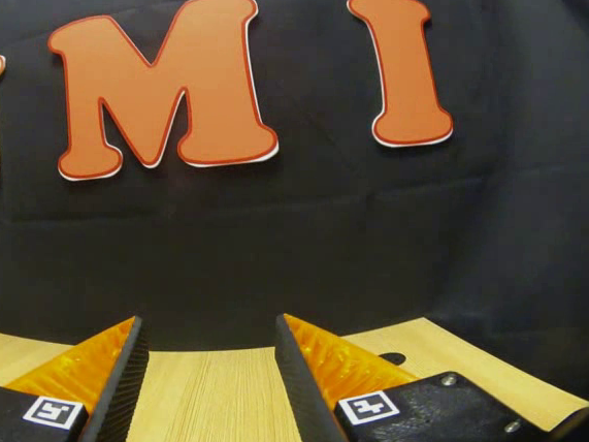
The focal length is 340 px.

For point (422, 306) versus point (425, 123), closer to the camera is point (425, 123).
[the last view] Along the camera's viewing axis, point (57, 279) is 46.6 centimetres out.
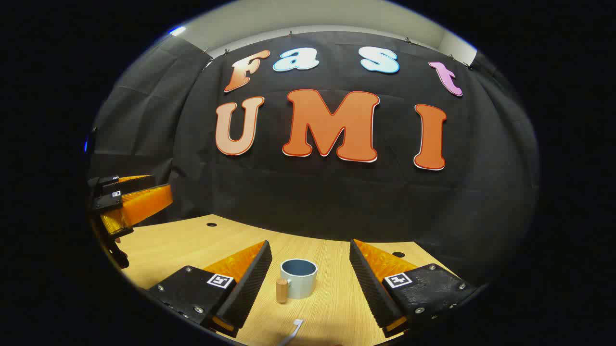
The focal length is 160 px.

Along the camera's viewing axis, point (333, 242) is 56.7 centimetres out.
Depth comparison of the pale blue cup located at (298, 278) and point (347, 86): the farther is point (347, 86).
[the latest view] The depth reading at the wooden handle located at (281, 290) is 19.9 centimetres.
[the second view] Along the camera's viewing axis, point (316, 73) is 50.0 centimetres out.
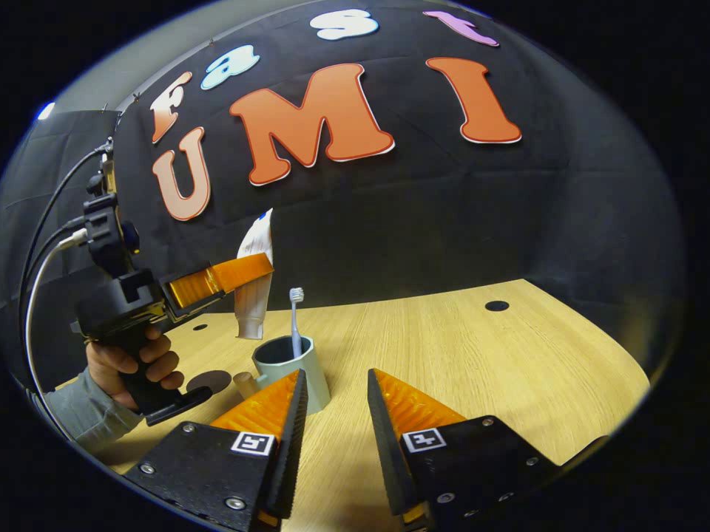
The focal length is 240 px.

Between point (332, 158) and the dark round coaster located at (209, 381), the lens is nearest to the dark round coaster located at (209, 381).
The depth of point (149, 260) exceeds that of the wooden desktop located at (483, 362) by 43.0 centimetres.
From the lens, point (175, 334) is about 56.5 centimetres away.
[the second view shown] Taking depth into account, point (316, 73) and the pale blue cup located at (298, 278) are 74.7 centimetres apart.
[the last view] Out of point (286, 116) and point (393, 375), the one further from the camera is point (286, 116).
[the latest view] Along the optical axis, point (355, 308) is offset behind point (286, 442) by 50.4 centimetres.
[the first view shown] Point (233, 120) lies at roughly 44.0 centimetres from the camera.
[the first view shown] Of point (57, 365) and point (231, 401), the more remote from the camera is point (231, 401).
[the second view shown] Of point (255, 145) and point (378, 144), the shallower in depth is point (378, 144).
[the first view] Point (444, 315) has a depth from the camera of 59.7 centimetres.
